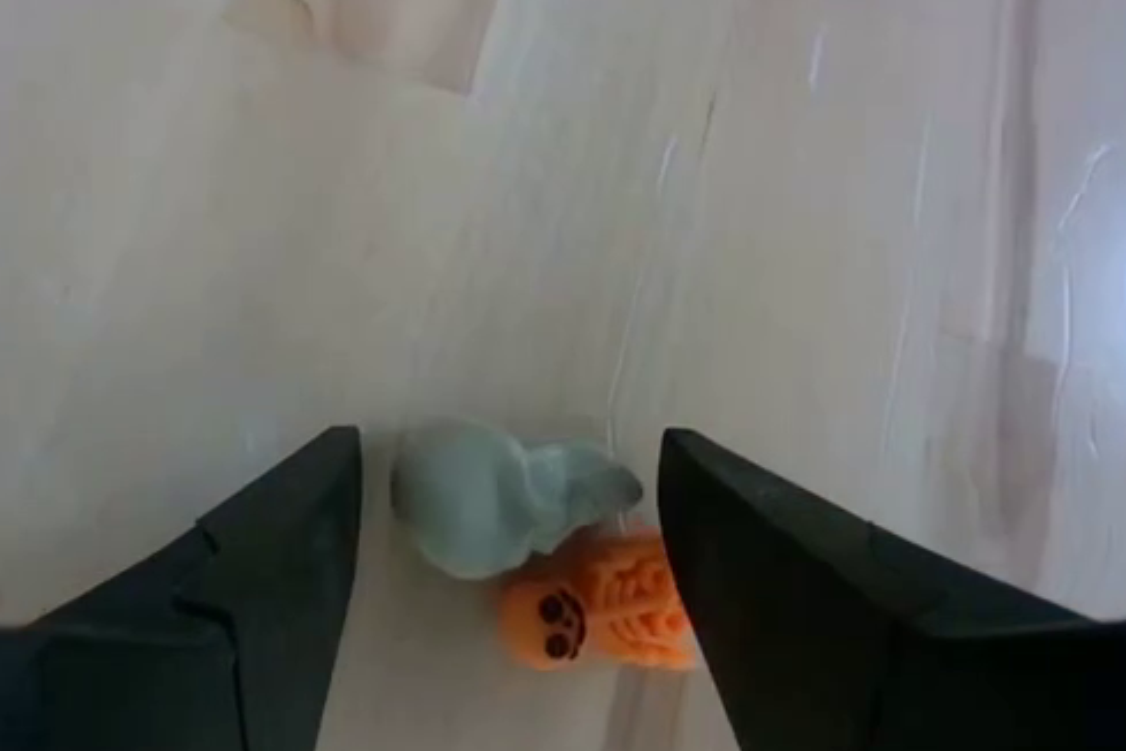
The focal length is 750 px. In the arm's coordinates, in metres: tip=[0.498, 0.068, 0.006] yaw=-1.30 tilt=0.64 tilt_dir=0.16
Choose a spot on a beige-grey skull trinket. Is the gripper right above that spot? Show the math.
Beige-grey skull trinket: pixel (503, 501)
Going straight down, the gripper lands at: (527, 472)
Offset right in the image ~ -0.005 m
Offset up in the image ~ -0.005 m
Image right, in the arm's axes = (cos(yaw), sin(yaw)) = (cos(-1.30), sin(-1.30)) = (0.267, -0.964)
Image up, in the arm's axes = (-sin(yaw), cos(yaw)) = (0.964, 0.267)
Move = offset right * image right + offset up * image up = -0.005 * (0.267, -0.964) + (-0.005) * (0.964, 0.267) = (-0.006, 0.003) m
Goal = tip + move = (0.498, 0.068) + (-0.006, 0.003) = (0.492, 0.071) m
Distance to move = sqrt((-0.006)**2 + 0.003**2) = 0.007 m
Lined up (within 0.02 m)? 0.007 < 0.02, so yes
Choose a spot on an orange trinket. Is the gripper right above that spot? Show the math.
Orange trinket: pixel (611, 607)
Going straight down, the gripper lands at: (527, 472)
Offset right in the image ~ 0.010 m
Offset up in the image ~ -0.018 m
Image right, in the arm's axes = (cos(yaw), sin(yaw)) = (cos(-1.30), sin(-1.30)) = (0.267, -0.964)
Image up, in the arm's axes = (-sin(yaw), cos(yaw)) = (0.964, 0.267)
Move = offset right * image right + offset up * image up = 0.010 * (0.267, -0.964) + (-0.018) * (0.964, 0.267) = (-0.015, -0.014) m
Goal = tip + move = (0.498, 0.068) + (-0.015, -0.014) = (0.483, 0.054) m
Distance to move = sqrt((-0.015)**2 + (-0.014)**2) = 0.021 m
Lined up (within 0.02 m)? 0.021 >= 0.02, so no
